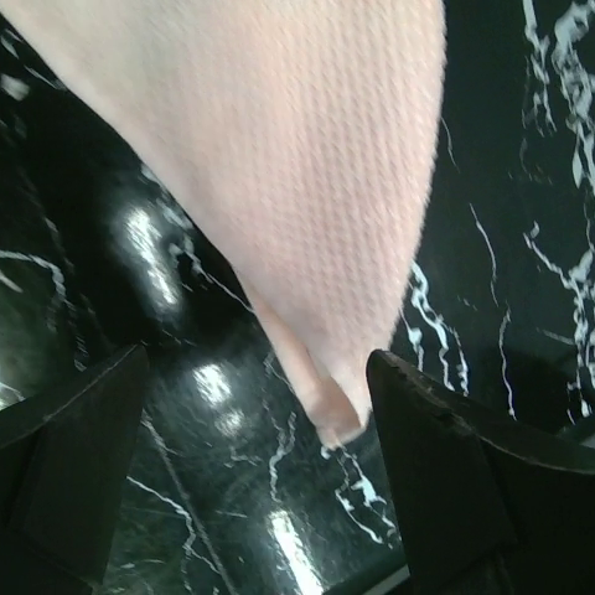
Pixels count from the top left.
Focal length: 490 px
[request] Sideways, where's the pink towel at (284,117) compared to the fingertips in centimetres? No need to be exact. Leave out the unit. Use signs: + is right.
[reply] 1
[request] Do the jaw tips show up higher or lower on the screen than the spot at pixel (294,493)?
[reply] Higher.
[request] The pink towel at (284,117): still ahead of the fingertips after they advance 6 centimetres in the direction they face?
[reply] Yep.
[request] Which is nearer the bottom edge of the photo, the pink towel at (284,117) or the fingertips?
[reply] The fingertips.
